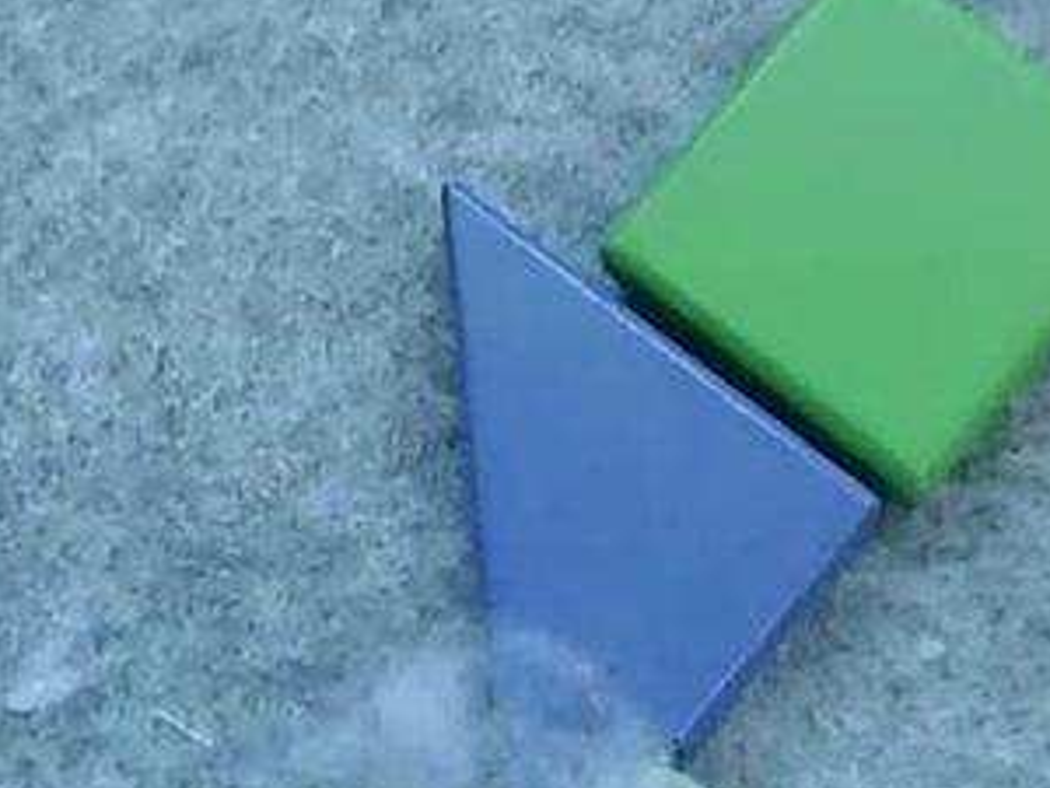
If the left and right halves of the photo were swapped, would the green square end up in the right half? Answer: No.
To spot the green square near the beginning of an edge-to-edge sweep of the photo, should the sweep begin at the right or left edge? Answer: Right.
If the photo were a map with north at the top, would the flat-lying dark blue triangle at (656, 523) be south of the green square? Answer: Yes.
Ranked by vertical place in the image, with rank 1 nearest the top edge, which of the flat-lying dark blue triangle or the green square has the higher-numbered rank? Answer: The flat-lying dark blue triangle.
